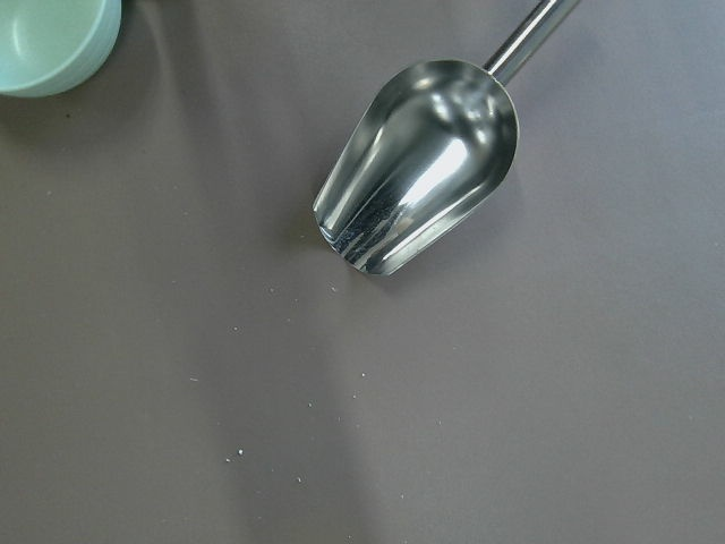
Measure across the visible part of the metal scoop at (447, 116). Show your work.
Actual size ~ 9.2 cm
Endpoints: (402, 71), (506, 174)
Size in pixels = sqrt((506 - 402)**2 + (174 - 71)**2) = 146 px
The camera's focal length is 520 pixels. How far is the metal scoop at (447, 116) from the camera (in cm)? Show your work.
Distance = focal length * actual size / size in pixels = 520 * 9.2 / 146 = 32.8 cm
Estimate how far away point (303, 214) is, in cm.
37.0
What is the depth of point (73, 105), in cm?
38.6
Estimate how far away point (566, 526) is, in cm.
35.1
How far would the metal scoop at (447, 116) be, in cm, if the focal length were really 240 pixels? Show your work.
Distance = focal length * actual size / size in pixels = 240 * 9.2 / 146 = 15.1 cm
